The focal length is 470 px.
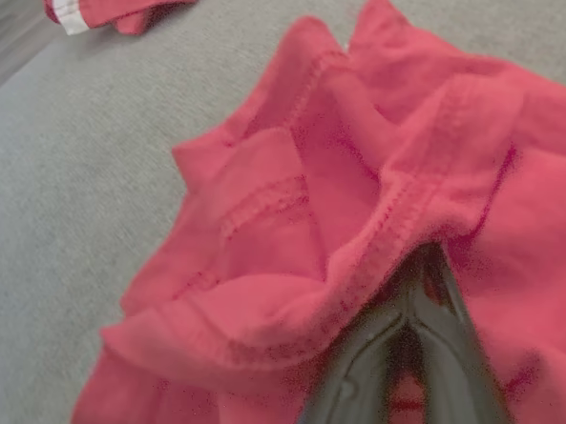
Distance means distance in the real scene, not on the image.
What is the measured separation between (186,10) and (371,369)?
0.927 feet

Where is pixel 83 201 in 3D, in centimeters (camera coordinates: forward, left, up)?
(24.4, 9.0, 0.5)

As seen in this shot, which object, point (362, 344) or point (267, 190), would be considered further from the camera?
point (267, 190)

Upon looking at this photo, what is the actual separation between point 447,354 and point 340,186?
0.049 metres

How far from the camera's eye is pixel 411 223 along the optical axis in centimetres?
8.5

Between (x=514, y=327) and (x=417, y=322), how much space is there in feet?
0.076

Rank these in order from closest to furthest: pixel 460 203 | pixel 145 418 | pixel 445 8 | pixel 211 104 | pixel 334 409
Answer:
1. pixel 334 409
2. pixel 460 203
3. pixel 145 418
4. pixel 445 8
5. pixel 211 104

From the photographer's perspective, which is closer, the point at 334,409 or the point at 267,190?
the point at 334,409

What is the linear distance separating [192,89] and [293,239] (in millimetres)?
165

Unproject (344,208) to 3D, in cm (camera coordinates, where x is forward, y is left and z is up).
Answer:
(10.2, -1.3, 0.1)

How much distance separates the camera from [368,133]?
104 mm

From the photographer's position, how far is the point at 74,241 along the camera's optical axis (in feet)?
0.763

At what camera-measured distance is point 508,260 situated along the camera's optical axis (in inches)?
3.41

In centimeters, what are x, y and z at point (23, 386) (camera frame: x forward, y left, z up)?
(21.1, 10.0, -6.9)

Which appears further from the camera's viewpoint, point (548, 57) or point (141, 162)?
point (141, 162)

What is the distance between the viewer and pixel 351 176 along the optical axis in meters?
0.106

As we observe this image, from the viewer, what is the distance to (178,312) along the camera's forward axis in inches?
3.86

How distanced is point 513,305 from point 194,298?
6.2 centimetres

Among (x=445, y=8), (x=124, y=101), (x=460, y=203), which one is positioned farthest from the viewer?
(x=124, y=101)

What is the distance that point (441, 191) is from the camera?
90 millimetres

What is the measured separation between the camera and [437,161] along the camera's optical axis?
93 mm

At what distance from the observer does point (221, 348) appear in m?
0.088

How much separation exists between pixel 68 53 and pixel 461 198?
351 mm
